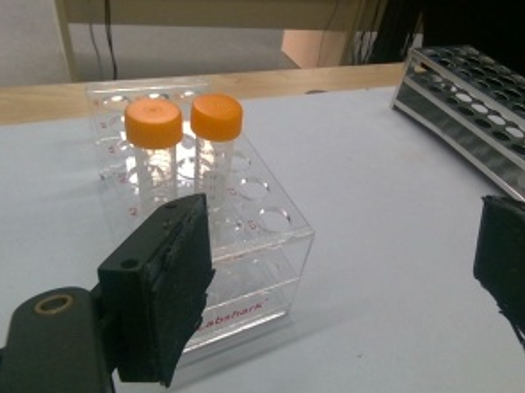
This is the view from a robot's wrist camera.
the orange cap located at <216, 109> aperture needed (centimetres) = 2.0
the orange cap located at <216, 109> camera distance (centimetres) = 15.4
